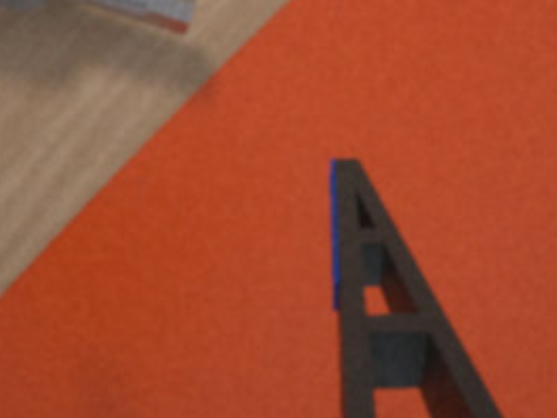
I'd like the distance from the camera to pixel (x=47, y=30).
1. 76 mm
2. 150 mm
2. 150 mm
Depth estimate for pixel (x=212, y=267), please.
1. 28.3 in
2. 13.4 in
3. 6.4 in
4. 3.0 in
3. 6.4 in
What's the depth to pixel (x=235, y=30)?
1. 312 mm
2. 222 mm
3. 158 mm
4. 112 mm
3. 158 mm
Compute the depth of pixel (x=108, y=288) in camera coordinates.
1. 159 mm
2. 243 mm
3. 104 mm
1. 159 mm
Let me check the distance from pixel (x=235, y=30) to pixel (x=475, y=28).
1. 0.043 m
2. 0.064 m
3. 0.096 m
2. 0.064 m
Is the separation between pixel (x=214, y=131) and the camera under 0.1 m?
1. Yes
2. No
2. No
